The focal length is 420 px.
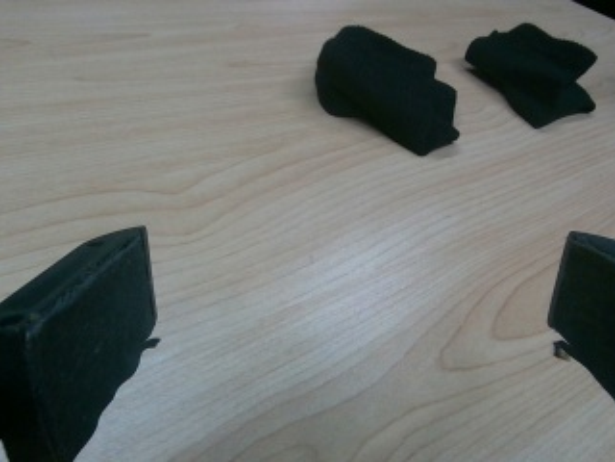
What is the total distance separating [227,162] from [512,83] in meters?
0.226

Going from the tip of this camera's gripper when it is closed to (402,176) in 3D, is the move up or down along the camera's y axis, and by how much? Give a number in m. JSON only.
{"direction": "up", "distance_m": 0.035}

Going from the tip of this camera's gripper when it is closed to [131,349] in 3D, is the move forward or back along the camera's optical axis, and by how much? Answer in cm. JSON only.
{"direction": "back", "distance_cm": 3.3}

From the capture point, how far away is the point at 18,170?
6.94 inches

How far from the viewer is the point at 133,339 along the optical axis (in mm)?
80

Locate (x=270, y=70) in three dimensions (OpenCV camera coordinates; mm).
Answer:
(-25, -107, 276)

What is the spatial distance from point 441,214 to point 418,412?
0.100 m

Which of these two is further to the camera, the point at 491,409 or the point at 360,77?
the point at 360,77

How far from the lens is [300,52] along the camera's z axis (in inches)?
11.95

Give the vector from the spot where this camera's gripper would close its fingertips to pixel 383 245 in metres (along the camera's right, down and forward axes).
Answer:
(0.021, 0.000, 0.068)

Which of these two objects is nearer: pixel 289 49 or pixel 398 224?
pixel 398 224

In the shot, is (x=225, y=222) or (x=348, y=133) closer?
(x=225, y=222)

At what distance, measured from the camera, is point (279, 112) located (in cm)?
24.2

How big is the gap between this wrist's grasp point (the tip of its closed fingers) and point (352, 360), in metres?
0.046

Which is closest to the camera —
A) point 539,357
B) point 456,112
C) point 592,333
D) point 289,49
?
point 592,333

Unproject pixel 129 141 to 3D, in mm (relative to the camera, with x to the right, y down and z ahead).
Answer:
(-86, -43, 201)

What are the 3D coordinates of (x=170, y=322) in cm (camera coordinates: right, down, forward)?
(-4.6, 3.1, 13.9)

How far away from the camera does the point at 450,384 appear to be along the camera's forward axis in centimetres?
13.9

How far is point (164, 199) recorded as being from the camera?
0.178 metres

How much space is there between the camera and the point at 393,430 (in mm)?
126

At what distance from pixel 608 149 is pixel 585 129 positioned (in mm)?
23

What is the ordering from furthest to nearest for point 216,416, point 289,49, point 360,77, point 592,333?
1. point 289,49
2. point 360,77
3. point 216,416
4. point 592,333

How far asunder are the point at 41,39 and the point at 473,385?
30.2 centimetres

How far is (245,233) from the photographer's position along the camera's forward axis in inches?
6.77

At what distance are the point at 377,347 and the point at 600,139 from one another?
0.823ft

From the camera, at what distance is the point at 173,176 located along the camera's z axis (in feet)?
0.620

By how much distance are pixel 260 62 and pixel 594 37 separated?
1.330 feet
